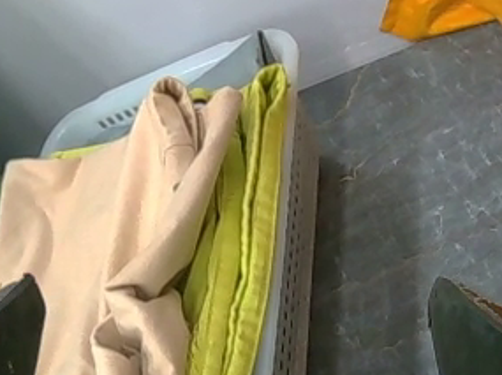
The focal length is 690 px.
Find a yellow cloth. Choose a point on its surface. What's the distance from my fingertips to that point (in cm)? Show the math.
Where the fingertips would meet: at (235, 298), depth ≈ 14.9 cm
Yellow cloth: at (231, 272), depth ≈ 38.4 cm
Forward = object depth − fingertip depth = 38.4 − 14.9 = 23.5 cm
Right of the fingertips ≈ -0.5 cm
Down from the fingertips ≈ 1.8 cm
Total distance = √(forward² + right² + down²) = √(23.5² + (-0.5)² + 1.8²) = 23.6 cm
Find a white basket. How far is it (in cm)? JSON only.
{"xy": [117, 104], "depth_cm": 59.3}
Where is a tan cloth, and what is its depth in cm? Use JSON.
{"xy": [101, 226], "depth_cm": 47.7}
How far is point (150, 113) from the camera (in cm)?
43.7
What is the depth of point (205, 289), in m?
0.380
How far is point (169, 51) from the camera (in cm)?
62.2
